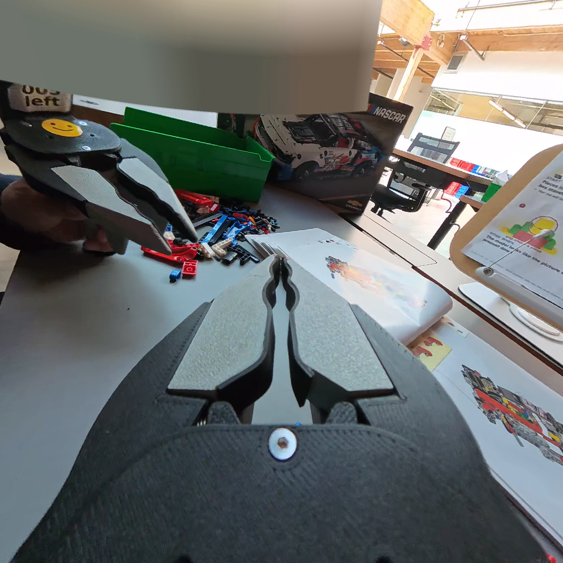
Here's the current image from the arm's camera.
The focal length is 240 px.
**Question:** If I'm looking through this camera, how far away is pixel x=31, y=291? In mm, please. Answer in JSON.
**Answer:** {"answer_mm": 220}

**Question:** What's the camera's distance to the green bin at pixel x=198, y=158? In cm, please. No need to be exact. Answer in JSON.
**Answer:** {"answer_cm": 44}

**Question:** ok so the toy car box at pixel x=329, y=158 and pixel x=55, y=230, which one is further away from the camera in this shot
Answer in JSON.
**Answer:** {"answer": "toy car box at pixel x=329, y=158"}

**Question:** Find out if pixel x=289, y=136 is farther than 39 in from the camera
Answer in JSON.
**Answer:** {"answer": false}

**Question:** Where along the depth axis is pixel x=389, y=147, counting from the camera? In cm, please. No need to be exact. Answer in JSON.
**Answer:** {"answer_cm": 59}

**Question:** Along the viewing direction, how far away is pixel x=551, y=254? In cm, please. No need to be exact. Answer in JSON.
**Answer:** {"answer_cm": 33}

